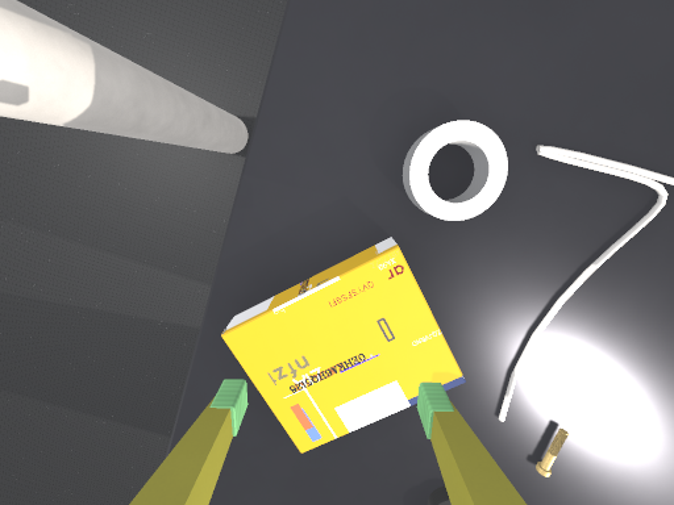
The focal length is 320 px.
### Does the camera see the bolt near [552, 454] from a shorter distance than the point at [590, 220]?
No

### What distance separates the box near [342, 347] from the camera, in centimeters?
Roughly 18.7 centimeters from the viewpoint.

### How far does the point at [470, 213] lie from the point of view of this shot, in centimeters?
Looks like 17.5 centimeters.

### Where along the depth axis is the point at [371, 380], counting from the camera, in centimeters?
I'd estimate 19.2 centimeters.

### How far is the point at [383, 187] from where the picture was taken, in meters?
0.190 meters from the camera.

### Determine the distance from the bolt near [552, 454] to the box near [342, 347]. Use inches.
Around 7.0 inches.

